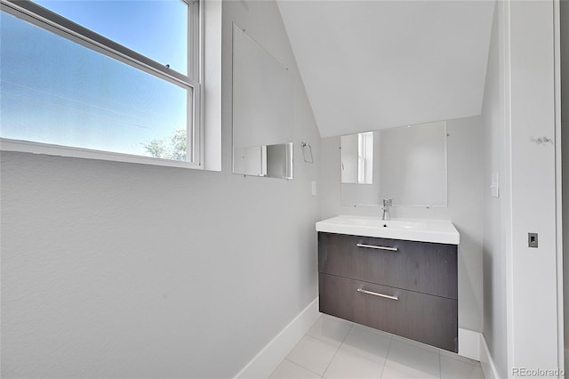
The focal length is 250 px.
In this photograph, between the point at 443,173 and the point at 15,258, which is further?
the point at 443,173

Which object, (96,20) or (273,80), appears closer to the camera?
(96,20)

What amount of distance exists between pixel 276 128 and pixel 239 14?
0.70 metres

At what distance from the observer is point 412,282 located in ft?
5.33

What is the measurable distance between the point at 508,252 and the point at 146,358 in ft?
5.09

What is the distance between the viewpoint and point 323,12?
67.3 inches

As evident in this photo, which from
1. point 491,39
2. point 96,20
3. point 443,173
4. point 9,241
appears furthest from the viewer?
point 443,173

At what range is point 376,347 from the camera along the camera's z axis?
1894 millimetres

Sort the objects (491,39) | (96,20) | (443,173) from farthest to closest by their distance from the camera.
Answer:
(443,173)
(491,39)
(96,20)

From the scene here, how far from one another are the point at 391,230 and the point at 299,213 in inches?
28.2

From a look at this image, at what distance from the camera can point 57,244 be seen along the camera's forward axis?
0.75 metres

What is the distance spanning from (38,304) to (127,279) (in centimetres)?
24

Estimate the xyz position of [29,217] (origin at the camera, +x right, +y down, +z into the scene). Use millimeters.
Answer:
(-704, 77, 697)

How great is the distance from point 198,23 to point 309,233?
5.57 feet

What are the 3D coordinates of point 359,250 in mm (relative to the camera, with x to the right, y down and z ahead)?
(539, 437, 1810)

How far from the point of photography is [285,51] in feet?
6.26

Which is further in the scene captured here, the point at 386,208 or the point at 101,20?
the point at 386,208

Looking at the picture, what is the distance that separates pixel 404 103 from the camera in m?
1.94

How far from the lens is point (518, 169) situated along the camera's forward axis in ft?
3.44

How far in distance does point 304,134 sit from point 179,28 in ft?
3.86

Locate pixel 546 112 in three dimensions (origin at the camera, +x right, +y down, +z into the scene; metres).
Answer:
(1.06, -0.31, 1.02)

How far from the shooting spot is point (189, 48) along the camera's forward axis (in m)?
1.31

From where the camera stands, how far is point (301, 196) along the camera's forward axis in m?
2.11
